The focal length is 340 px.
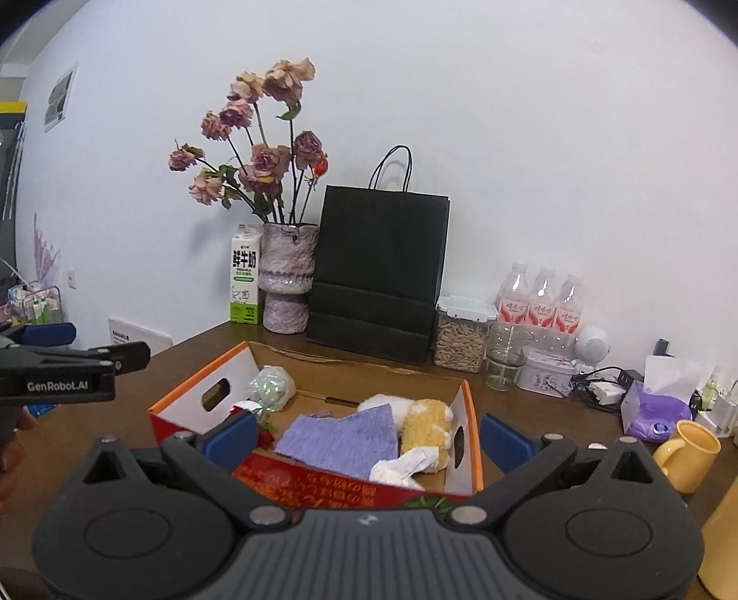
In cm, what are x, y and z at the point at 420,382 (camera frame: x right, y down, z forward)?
(7.2, 6.9, 47.7)

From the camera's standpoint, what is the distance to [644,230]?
55.7 centimetres

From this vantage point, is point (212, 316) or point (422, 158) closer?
point (422, 158)

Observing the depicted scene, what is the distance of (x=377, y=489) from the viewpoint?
0.267 m

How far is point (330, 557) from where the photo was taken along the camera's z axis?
0.148 ft

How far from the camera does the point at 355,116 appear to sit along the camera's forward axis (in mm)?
678

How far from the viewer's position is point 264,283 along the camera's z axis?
0.721m

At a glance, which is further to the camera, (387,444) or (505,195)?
(505,195)

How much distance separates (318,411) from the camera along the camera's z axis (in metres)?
0.483

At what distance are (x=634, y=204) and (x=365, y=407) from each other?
0.712m

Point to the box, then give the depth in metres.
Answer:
[323,484], 0.276 metres

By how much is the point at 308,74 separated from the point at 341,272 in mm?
390

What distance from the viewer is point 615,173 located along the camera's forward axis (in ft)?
1.787

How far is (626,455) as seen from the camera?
7.0cm

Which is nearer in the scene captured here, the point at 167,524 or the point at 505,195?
the point at 167,524

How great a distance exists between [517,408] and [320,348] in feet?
1.326

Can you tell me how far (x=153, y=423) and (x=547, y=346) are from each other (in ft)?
2.254

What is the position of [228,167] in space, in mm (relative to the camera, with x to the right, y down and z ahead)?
(-308, -362, 639)
